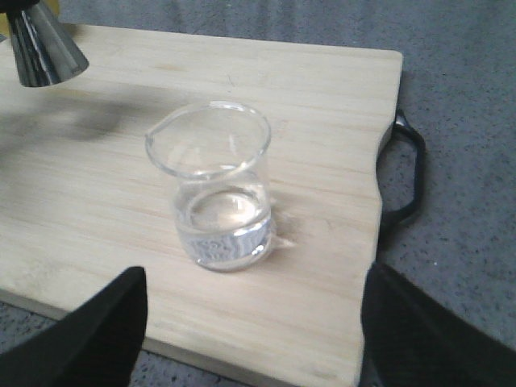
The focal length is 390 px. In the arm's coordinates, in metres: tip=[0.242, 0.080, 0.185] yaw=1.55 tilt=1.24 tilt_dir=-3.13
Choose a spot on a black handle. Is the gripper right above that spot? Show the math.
Black handle: at (391, 218)
Where the gripper would land: (276, 365)
Error right in the image ~ 0.062 m
Error up in the image ~ 0.073 m
Image right, in the arm's axes = (cos(yaw), sin(yaw)) = (cos(1.55), sin(1.55)) = (0.021, 1.000)
Image up, in the arm's axes = (-sin(yaw), cos(yaw)) = (-1.000, 0.021)
Move = error right * image right + error up * image up = 0.062 * (0.021, 1.000) + 0.073 * (-1.000, 0.021) = (-0.072, 0.064) m
New position = tip + move = (0.242, 0.080) + (-0.072, 0.064) = (0.170, 0.144) m
Distance to move = sqrt((-0.072)**2 + 0.064**2) = 0.096 m
Lined up (within 0.02 m)? 0.096 >= 0.02, so no
